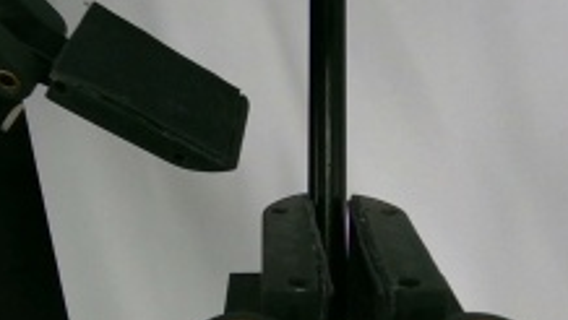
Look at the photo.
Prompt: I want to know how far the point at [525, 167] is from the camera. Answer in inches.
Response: Roughly 7.7 in

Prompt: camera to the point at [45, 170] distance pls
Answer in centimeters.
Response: Roughly 23.1 cm

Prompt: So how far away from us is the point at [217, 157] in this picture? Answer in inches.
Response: Roughly 4.9 in

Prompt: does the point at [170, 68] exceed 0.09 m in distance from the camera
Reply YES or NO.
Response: YES

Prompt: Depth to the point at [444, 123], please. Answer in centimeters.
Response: Roughly 20.5 cm

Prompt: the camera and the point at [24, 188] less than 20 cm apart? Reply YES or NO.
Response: NO

